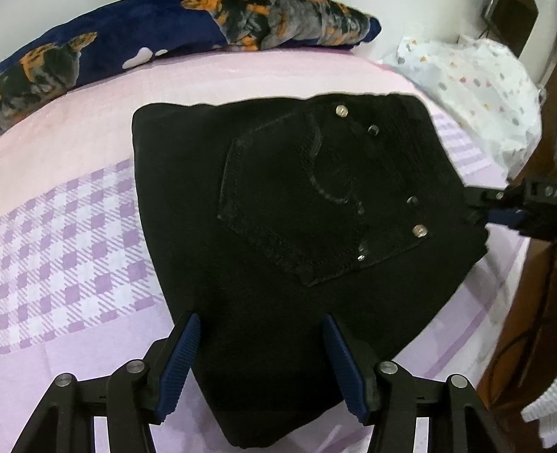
Q1. Can you see whether the point at (x=309, y=49) or the point at (x=447, y=376) is farther from the camera?
A1. point at (x=309, y=49)

Q2. Can you see whether the point at (x=223, y=55) or the point at (x=427, y=63) is farther from the camera?
A2. point at (x=427, y=63)

Q3. Can you see whether the point at (x=111, y=358) or the point at (x=125, y=153) is farther from the camera?
A3. point at (x=125, y=153)

